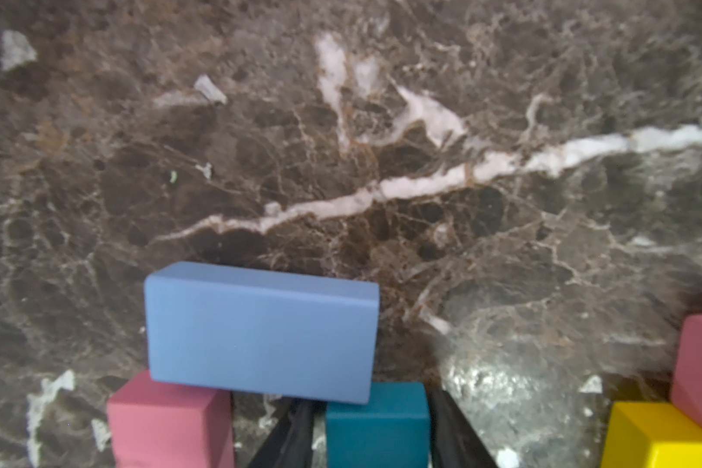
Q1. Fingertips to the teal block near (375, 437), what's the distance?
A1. 14 mm in a straight line.

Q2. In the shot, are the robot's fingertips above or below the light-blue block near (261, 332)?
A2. The robot's fingertips appear below the light-blue block near (261, 332) in the shot.

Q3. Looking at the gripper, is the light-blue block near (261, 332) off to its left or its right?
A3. The answer is left.

